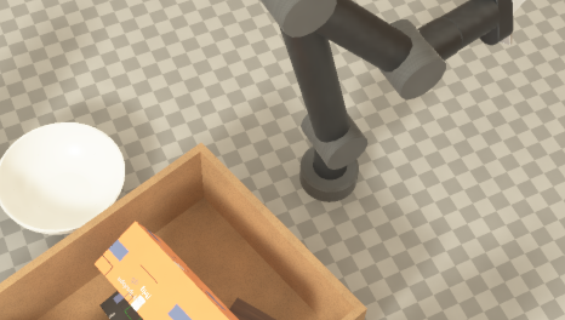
Q1. Which is closer to the camera if you compare the box at <182, 310> and pixel <229, 28>?
(A) the box at <182, 310> (B) pixel <229, 28>
A1. A

Q2. How far into the scene is the bowl at <60, 177>, counting from the camera?
(A) 2 feet (B) 4 feet
A2. B

Q3. distance from camera to pixel <338, 216>?
(A) 4 feet (B) 2 feet
A3. A

Q4. Estimate the distance that separates the box at <182, 310> and the bowl at <60, 177>. Give it in feet. A rough figure will do.
A4. 1 foot.

Q5. What's the range from the camera to pixel <501, 7>?
(A) 6 feet (B) 4 feet
A5. B

Q6. Compute the depth of pixel <15, 181> in camera coordinates.
(A) 4 feet (B) 9 feet
A6. A

